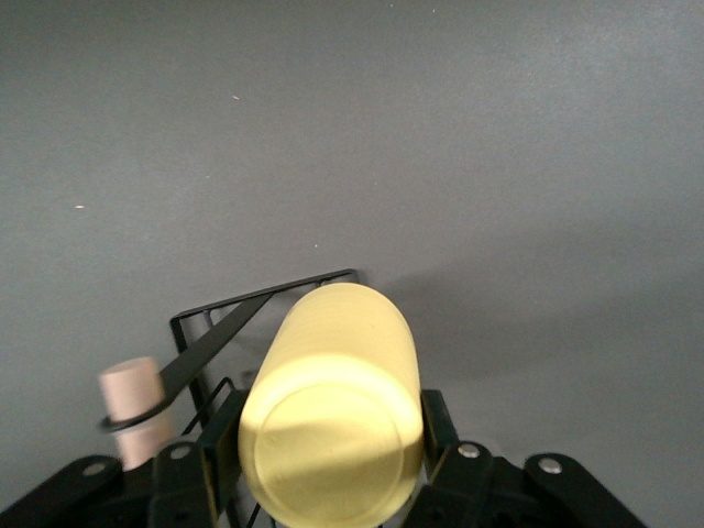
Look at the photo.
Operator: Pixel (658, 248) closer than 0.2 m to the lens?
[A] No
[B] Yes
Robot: A
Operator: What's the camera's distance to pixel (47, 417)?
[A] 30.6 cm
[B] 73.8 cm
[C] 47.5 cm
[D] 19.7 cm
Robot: A
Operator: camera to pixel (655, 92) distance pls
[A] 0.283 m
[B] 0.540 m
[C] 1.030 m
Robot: A
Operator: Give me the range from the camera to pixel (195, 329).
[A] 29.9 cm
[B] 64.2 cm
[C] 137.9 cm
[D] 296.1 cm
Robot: A
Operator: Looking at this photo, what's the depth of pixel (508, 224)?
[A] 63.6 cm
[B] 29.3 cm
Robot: B
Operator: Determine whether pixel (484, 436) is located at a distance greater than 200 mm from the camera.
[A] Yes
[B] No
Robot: A
